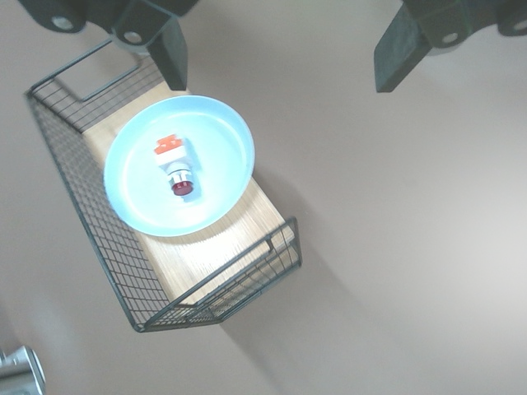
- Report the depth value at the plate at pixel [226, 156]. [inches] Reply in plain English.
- Around 15.5 in.
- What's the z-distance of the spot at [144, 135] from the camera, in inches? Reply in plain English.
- Around 16.6 in.
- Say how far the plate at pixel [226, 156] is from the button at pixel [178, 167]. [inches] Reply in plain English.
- Estimated: 2.4 in.
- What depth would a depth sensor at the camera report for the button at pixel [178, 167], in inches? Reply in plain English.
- 14.5 in.
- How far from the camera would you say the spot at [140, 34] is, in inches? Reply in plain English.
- Its depth is about 4.0 in.
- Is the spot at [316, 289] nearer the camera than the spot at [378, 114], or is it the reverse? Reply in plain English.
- Going with the spot at [316, 289].
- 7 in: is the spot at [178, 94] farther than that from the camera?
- yes
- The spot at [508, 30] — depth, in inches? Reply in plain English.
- Roughly 4.0 in.
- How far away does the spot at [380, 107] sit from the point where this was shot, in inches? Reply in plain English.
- I'd estimate 22.3 in.
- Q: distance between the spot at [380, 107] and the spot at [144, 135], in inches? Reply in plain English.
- ~15.8 in
